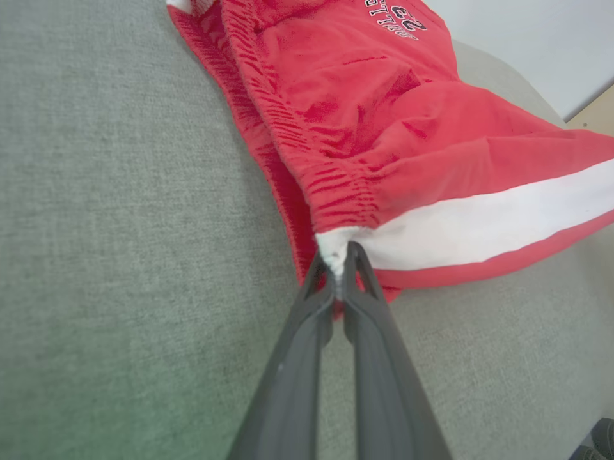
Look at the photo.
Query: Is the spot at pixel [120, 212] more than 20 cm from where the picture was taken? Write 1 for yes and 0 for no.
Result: 0
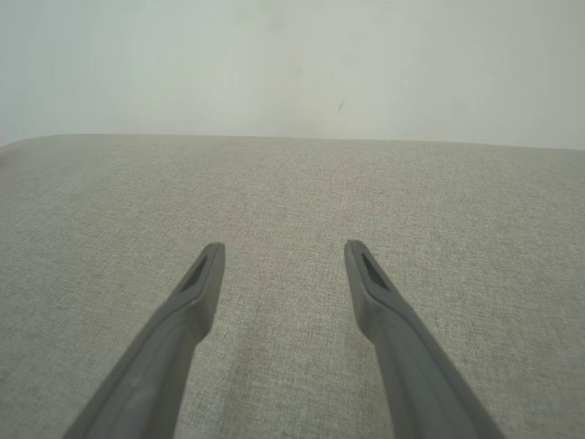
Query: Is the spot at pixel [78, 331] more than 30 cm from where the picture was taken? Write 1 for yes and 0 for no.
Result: 0
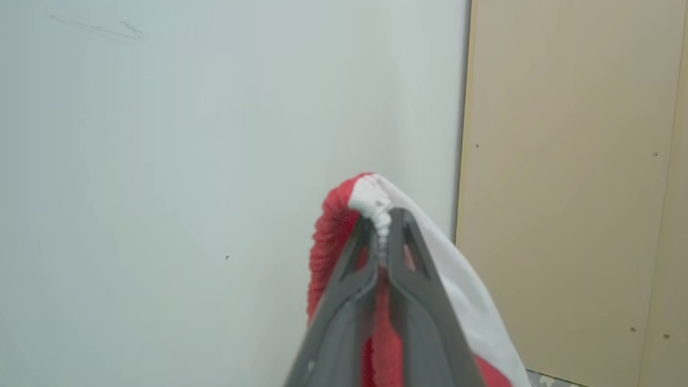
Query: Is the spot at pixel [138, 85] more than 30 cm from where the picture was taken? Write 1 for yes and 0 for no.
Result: 1
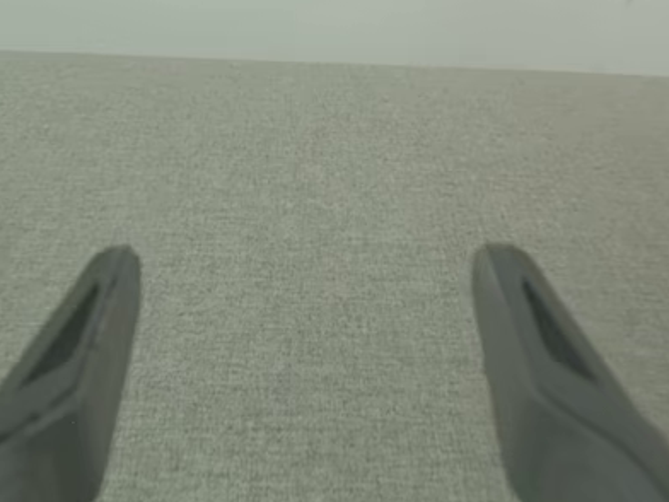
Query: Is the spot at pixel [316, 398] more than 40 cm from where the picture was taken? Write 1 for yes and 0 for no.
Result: 0
